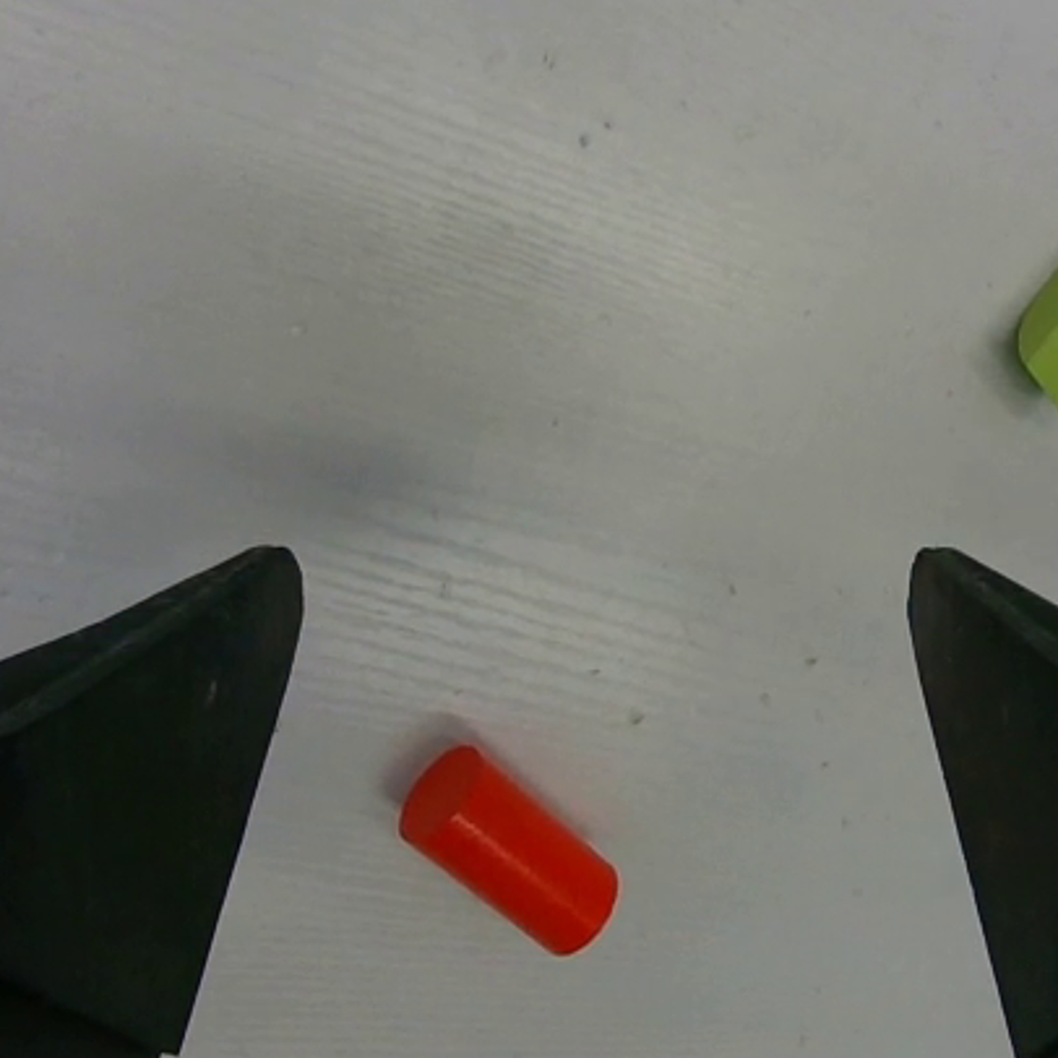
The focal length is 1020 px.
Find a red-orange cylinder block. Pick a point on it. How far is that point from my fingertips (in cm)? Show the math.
Where the fingertips would meet: pixel (593, 621), depth ≈ 14.8 cm
Red-orange cylinder block: pixel (467, 816), depth ≈ 21.6 cm
Forward = object depth - fingertip depth = 21.6 - 14.8 = 6.8 cm
Right of the fingertips ≈ -3.1 cm
Down from the fingertips ≈ 5.3 cm
Total distance = √(forward² + right² + down²) = √(6.8² + (-3.1)² + 5.3²) = 9.2 cm
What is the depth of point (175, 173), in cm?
19.1
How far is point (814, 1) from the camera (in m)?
0.235
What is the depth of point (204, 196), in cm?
19.4
